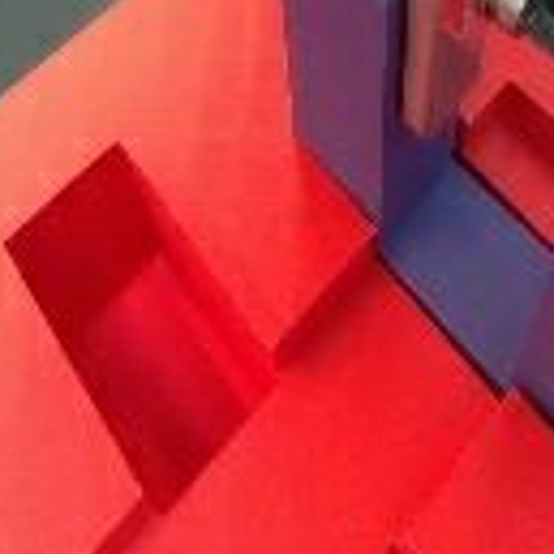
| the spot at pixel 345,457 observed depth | 15.2 cm |
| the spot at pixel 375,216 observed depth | 16.2 cm |
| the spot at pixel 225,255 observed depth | 16.2 cm |
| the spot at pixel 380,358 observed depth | 15.8 cm |
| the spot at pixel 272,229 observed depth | 16.4 cm |
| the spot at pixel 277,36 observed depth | 18.6 cm |
